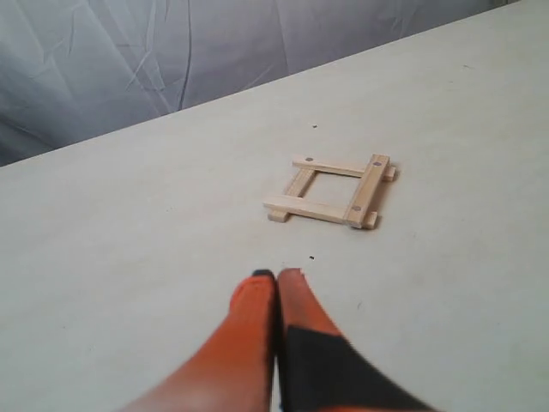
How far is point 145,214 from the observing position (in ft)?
1.51

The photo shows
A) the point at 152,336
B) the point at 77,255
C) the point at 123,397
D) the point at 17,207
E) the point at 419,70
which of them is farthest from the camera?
the point at 419,70

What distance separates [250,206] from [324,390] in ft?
1.25

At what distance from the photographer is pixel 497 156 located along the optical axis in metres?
0.45

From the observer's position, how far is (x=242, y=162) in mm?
517

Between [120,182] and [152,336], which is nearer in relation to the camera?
[152,336]

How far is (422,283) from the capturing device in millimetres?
330

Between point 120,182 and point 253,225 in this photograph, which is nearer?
point 253,225

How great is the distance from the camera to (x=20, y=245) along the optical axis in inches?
17.75

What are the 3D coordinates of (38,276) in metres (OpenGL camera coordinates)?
(-0.224, -0.085, -0.407)

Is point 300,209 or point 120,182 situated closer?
point 300,209

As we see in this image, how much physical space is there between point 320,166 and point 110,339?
0.26 m

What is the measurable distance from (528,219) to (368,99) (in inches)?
11.61

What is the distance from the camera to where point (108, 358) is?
0.32m

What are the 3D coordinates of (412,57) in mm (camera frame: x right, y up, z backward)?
(229, 213, -702)

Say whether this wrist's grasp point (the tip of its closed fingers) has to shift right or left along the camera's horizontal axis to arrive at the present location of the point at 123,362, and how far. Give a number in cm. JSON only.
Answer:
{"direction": "left", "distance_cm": 11.2}

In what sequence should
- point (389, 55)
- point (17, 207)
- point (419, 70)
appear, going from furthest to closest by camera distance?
point (389, 55) > point (419, 70) > point (17, 207)

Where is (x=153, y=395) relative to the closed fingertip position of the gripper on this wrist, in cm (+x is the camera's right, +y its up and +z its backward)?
(-1.9, 0.2, 5.8)

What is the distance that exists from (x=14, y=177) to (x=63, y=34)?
253 millimetres

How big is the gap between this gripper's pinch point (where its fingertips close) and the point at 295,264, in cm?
25.0

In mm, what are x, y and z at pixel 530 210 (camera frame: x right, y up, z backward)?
(227, -21, -376)

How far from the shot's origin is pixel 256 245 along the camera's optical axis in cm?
39.4

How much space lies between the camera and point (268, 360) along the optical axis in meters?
0.08

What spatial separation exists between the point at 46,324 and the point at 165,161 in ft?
0.81

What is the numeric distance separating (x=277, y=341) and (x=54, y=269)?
0.38 m

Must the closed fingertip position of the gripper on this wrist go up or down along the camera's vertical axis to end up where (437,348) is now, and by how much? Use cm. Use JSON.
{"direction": "down", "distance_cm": 7.6}

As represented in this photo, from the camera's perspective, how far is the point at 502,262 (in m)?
0.34
